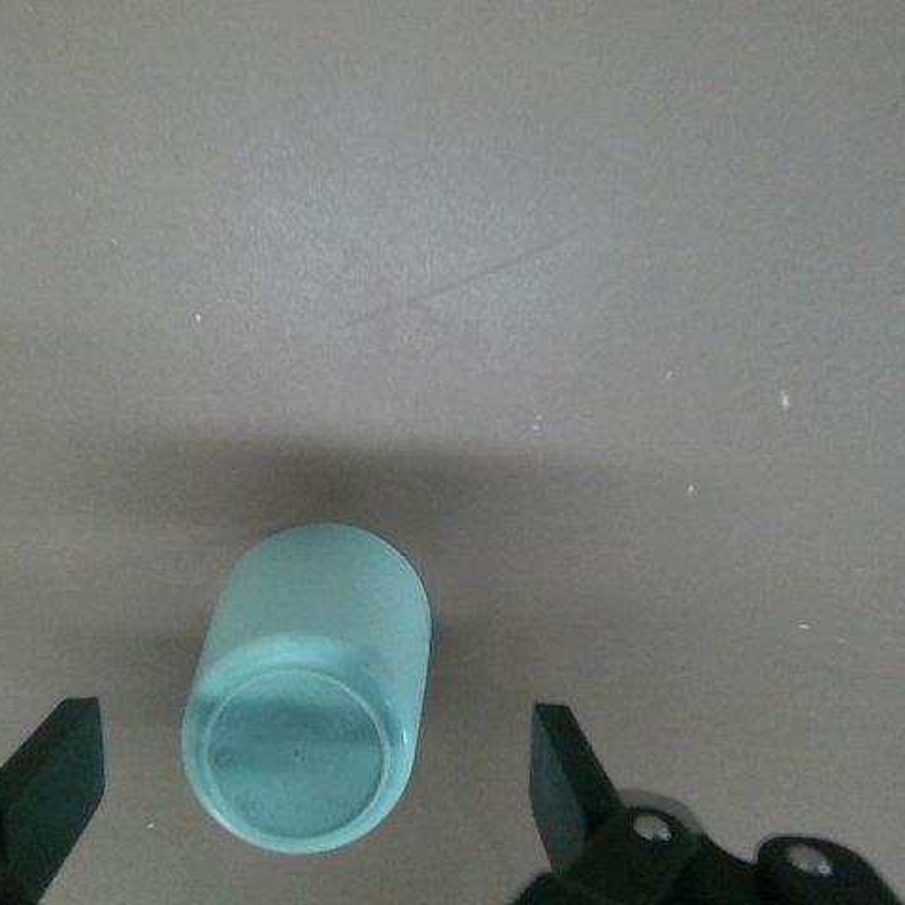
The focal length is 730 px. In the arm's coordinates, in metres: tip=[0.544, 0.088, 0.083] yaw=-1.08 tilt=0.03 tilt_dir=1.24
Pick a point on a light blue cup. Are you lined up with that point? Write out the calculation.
Light blue cup: at (302, 715)
Spot straight below the gripper: (325, 715)
Offset right in the image ≈ -0.004 m
Offset up in the image ≈ 0.000 m
Image right, in the arm's axes = (cos(yaw), sin(yaw)) = (cos(-1.08), sin(-1.08)) = (0.471, -0.882)
Image up, in the arm's axes = (-sin(yaw), cos(yaw)) = (0.882, 0.471)
Move = offset right * image right + offset up * image up = -0.004 * (0.471, -0.882) + 0.000 * (0.882, 0.471) = (-0.002, 0.004) m
Target = tip + move = (0.544, 0.088) + (-0.002, 0.004) = (0.542, 0.092) m
Length of the move = sqrt((-0.002)^2 + 0.004^2) = 0.004 m
Lined up (within 0.02 m)? 0.004 < 0.02, so yes
